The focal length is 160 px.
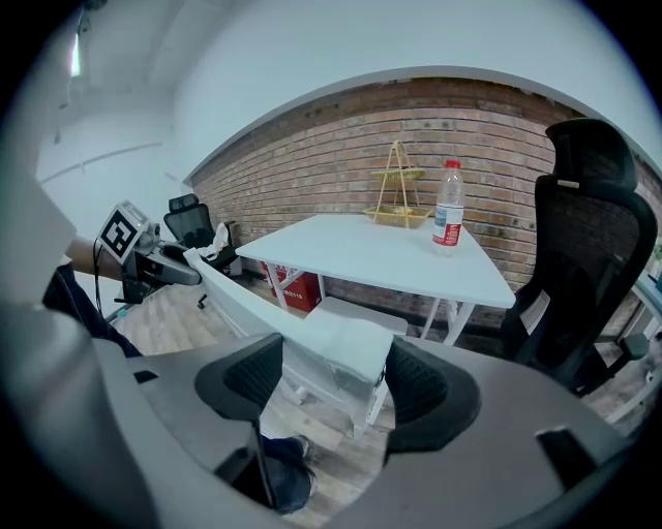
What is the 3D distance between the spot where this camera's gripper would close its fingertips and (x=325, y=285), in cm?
117.2

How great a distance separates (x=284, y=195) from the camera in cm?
107.3

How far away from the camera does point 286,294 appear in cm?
125.6

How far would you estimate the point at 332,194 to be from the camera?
901 mm

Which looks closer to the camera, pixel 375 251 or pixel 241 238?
pixel 375 251

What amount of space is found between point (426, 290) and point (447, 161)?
0.28 meters

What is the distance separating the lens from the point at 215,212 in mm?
1713

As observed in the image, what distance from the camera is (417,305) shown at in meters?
0.94

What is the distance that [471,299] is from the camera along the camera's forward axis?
22.1 centimetres

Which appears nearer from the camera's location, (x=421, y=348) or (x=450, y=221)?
(x=421, y=348)

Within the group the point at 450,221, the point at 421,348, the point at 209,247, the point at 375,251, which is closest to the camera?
the point at 421,348

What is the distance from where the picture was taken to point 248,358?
0.198 feet

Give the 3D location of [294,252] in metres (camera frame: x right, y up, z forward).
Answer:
(-0.113, 0.020, 0.466)

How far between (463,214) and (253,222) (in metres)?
1.58

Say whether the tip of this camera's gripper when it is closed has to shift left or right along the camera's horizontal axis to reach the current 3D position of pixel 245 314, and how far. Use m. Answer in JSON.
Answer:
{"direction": "left", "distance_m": 0.065}

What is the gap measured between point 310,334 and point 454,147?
2.910 ft

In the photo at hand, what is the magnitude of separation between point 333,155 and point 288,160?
346mm

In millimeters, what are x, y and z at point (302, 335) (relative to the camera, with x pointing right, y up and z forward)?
(-18, -47, 90)

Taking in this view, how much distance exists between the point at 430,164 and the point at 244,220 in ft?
5.20

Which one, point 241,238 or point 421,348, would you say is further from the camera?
point 241,238

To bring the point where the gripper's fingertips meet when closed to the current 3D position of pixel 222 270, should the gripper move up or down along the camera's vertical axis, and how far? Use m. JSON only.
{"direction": "down", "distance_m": 0.066}

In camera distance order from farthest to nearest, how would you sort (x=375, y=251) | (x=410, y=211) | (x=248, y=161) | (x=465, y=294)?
(x=248, y=161) → (x=410, y=211) → (x=375, y=251) → (x=465, y=294)

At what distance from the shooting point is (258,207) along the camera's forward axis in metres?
1.26

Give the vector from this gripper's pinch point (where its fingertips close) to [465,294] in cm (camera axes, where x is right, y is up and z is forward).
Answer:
(24.5, -1.1, 11.8)

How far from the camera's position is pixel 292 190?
1.03m

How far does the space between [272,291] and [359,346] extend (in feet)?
4.94

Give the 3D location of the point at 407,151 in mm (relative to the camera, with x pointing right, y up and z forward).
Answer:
(357, 513, 618)
